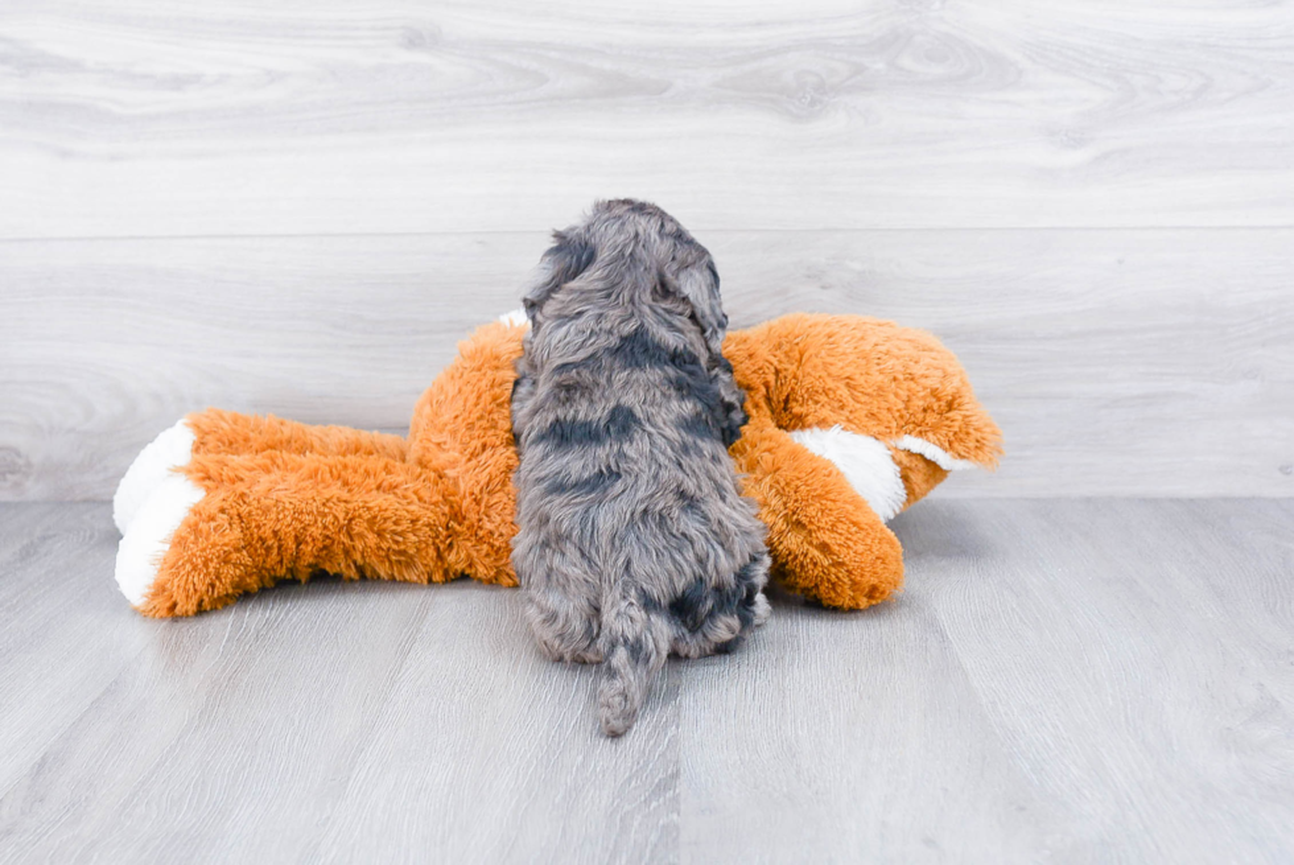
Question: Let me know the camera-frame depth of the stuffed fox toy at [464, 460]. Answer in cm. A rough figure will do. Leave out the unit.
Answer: 108

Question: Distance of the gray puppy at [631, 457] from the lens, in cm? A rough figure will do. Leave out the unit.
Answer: 95

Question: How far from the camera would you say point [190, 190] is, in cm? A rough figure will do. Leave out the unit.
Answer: 124

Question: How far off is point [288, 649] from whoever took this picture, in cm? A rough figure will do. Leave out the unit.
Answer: 99

